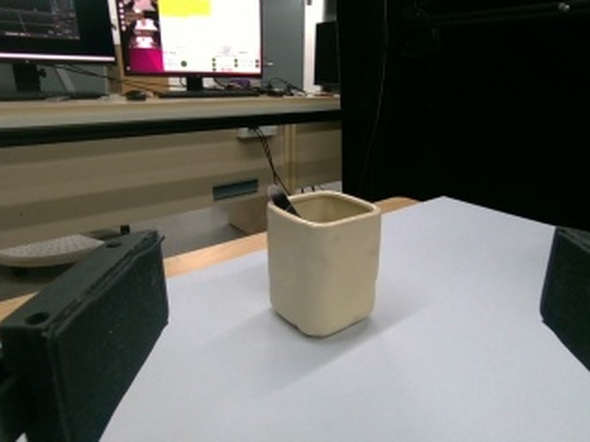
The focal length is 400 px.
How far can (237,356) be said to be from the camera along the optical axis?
1.071 feet

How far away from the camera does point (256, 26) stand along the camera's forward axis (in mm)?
1825

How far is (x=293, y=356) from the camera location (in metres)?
0.327

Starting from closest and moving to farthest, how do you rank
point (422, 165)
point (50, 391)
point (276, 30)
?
point (50, 391) → point (422, 165) → point (276, 30)

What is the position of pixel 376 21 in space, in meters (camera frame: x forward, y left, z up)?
(1.410, -0.292, 0.713)

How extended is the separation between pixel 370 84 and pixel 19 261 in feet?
5.251

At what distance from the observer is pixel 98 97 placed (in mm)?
1518

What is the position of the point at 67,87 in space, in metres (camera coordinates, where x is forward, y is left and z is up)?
(1.863, 1.045, 0.614)

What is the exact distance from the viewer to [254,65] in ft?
6.169

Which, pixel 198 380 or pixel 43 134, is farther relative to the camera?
pixel 43 134

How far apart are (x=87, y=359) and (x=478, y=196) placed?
1.335 meters

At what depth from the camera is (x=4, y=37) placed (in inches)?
56.13

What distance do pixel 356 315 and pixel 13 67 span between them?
1.741m

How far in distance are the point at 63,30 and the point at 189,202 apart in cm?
78.6

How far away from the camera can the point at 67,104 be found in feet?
3.955

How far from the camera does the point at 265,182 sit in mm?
1763

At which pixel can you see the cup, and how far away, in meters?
(324, 263), 0.313 meters

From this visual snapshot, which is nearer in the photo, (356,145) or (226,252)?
(226,252)
